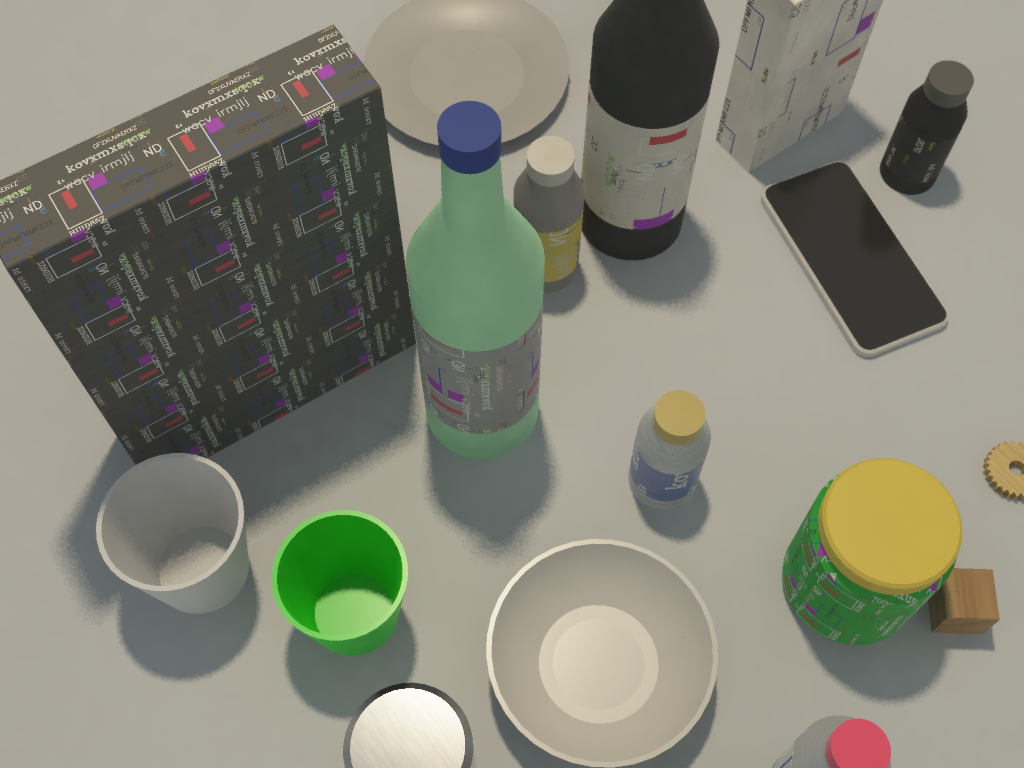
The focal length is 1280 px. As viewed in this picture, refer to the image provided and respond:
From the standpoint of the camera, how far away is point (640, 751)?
0.734 meters

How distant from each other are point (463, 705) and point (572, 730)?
0.068 m

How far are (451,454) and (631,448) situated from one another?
0.393 feet

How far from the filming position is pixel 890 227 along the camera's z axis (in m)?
0.922

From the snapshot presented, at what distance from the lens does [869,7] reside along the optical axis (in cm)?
86.7

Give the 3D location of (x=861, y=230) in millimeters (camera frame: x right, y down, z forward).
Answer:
(251, -110, 920)

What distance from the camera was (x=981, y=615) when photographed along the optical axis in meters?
0.768

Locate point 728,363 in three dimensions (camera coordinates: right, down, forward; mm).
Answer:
(149, -14, 881)

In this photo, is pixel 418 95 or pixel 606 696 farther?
pixel 418 95

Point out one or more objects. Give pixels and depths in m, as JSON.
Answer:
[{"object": "bowl", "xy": [602, 653], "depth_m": 0.785}, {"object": "jar", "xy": [871, 551], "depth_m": 0.705}]

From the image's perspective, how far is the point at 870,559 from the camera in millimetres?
703

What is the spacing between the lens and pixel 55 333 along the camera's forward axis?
655mm

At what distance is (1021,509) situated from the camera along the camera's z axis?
832 mm

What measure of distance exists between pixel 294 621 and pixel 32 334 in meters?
0.319

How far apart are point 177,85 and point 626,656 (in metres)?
0.555

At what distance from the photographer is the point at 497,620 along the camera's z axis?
0.763 metres

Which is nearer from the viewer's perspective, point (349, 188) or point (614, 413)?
point (349, 188)

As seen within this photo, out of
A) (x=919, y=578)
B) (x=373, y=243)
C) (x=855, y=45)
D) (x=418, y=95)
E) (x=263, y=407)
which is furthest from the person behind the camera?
(x=418, y=95)
